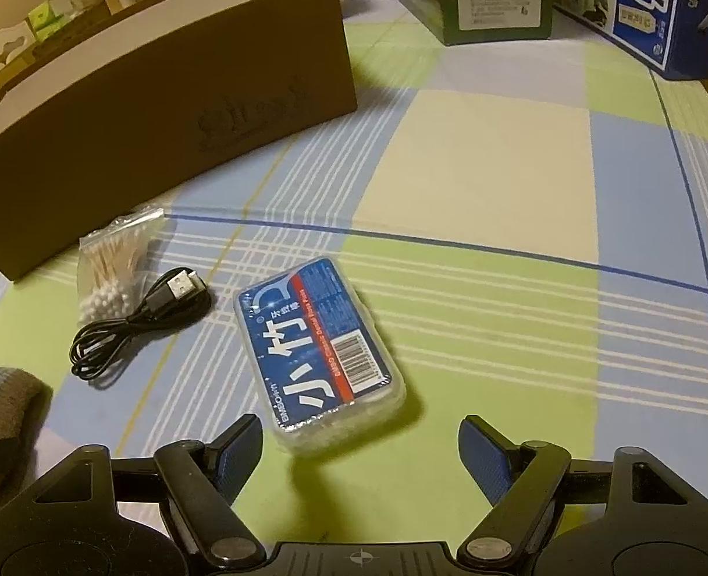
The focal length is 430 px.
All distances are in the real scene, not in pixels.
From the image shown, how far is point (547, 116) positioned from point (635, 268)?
153mm

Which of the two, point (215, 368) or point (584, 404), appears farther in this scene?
point (215, 368)

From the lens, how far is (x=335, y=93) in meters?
0.313

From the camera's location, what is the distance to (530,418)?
0.562ft

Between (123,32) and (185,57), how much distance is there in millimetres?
246

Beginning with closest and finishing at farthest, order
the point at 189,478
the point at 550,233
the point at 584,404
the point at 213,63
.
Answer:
the point at 189,478, the point at 584,404, the point at 550,233, the point at 213,63

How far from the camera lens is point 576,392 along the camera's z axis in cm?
17.4

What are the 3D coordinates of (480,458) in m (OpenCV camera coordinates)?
(0.036, 0.047, 0.112)

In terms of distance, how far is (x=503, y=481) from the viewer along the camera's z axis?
0.316ft

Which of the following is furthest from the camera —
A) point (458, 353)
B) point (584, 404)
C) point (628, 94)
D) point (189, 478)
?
point (628, 94)

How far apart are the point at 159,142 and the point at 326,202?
0.134 m

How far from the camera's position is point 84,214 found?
0.290 m

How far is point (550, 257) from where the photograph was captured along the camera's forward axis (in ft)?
0.719

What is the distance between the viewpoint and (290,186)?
11.36 inches

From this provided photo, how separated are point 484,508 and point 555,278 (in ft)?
0.401

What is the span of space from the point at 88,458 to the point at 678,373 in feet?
0.768

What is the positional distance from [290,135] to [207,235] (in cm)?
10.8

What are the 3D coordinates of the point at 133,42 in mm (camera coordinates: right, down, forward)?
(-252, -286, 396)

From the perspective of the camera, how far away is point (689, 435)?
147 mm

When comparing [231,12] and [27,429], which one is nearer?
[27,429]

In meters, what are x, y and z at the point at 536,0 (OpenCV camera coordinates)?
(0.182, -0.297, 0.345)

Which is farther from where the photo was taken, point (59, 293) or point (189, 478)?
point (59, 293)

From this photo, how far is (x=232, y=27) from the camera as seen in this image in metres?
0.242
